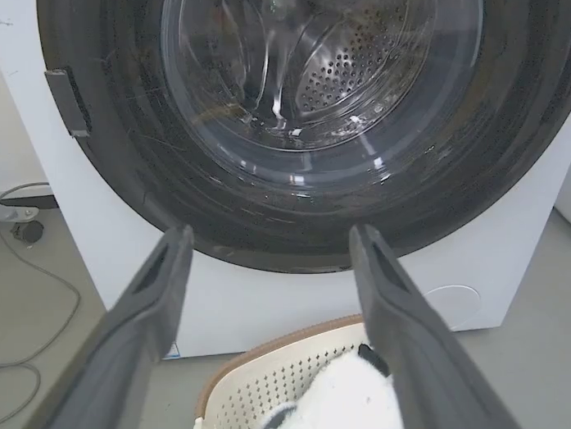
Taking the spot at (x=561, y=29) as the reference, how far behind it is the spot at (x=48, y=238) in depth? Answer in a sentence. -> Taking the spot at (x=561, y=29) as the reference, the spot at (x=48, y=238) is farther away by 64cm.
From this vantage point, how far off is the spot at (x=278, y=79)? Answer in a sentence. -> Seen from the camera, the spot at (x=278, y=79) lies at a depth of 44cm.
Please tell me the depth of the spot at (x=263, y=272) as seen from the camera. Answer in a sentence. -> Relative to the camera, the spot at (x=263, y=272) sits at a depth of 54cm.
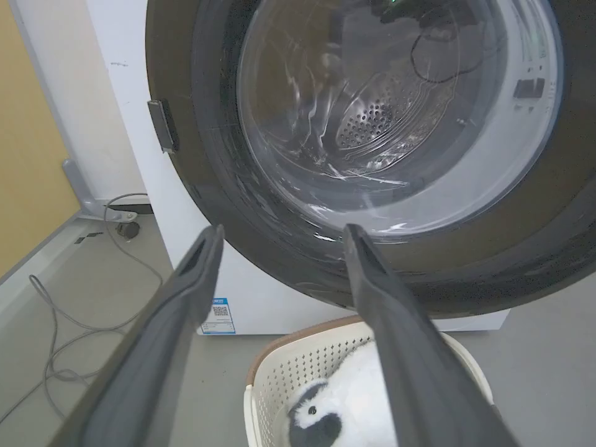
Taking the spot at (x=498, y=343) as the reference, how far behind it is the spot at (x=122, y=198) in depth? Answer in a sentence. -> Taking the spot at (x=498, y=343) as the reference, the spot at (x=122, y=198) is farther away by 45cm.
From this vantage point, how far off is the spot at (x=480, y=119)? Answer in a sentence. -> Seen from the camera, the spot at (x=480, y=119) lies at a depth of 38cm.
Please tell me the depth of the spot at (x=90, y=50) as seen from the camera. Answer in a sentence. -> Relative to the camera, the spot at (x=90, y=50) sits at a depth of 80cm.
